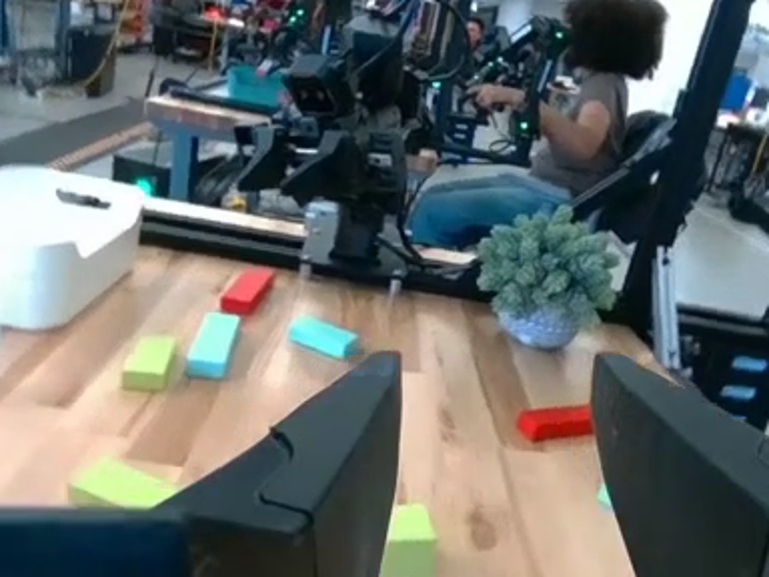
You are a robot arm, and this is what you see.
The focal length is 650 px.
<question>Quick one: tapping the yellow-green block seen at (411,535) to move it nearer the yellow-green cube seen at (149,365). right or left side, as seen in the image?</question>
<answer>right</answer>
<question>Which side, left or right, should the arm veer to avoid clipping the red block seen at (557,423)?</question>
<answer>left</answer>
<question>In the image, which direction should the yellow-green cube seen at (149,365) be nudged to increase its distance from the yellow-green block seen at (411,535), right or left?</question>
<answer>left</answer>
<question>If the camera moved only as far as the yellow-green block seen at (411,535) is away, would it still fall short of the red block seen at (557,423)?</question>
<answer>yes</answer>
